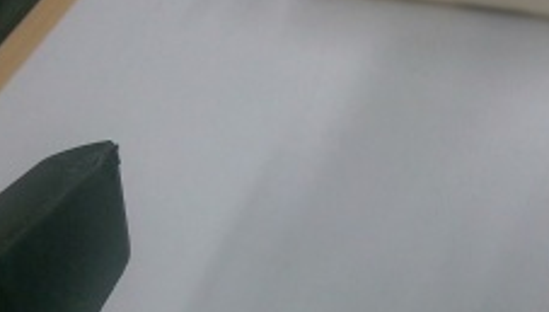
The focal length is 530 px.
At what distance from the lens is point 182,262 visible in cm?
23.0

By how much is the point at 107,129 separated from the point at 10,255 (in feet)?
0.780

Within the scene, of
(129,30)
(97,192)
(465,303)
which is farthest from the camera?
(129,30)

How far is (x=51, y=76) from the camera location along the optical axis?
0.344 m

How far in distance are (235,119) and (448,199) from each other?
0.115 m

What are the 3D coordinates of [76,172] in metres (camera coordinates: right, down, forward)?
(-0.032, 0.003, 0.086)

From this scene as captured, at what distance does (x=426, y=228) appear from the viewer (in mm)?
200

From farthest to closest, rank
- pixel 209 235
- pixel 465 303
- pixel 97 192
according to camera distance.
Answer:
pixel 209 235
pixel 465 303
pixel 97 192

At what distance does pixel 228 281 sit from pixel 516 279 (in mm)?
112

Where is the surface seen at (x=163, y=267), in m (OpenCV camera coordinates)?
(-0.049, 0.049, 0.232)

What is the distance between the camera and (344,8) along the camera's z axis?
0.936 feet

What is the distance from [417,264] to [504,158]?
0.057 m

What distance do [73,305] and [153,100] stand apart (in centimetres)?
22.6

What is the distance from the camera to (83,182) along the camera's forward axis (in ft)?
0.279

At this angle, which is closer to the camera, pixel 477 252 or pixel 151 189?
pixel 477 252

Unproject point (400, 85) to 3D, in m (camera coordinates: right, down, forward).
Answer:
(0.059, -0.033, 0.245)

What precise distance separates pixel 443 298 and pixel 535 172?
0.203 ft

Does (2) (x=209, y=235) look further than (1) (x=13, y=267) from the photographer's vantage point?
Yes

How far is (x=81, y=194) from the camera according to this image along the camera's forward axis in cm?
8.4

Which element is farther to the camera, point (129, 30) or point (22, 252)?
point (129, 30)

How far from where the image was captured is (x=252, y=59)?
0.289 metres

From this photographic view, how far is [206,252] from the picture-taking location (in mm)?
229

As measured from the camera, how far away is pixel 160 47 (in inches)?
12.67
